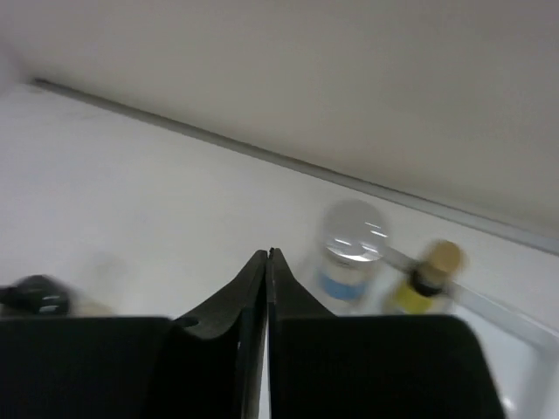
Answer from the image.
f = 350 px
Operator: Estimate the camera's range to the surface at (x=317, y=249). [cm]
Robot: 44.3 cm
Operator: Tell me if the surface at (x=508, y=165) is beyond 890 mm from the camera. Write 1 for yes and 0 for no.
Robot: 0
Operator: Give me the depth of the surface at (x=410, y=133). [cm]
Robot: 40.4 cm
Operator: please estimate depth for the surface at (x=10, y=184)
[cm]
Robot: 53.8 cm
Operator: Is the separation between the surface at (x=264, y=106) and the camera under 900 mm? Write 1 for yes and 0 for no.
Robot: 1
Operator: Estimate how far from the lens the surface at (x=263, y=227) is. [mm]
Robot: 464 mm
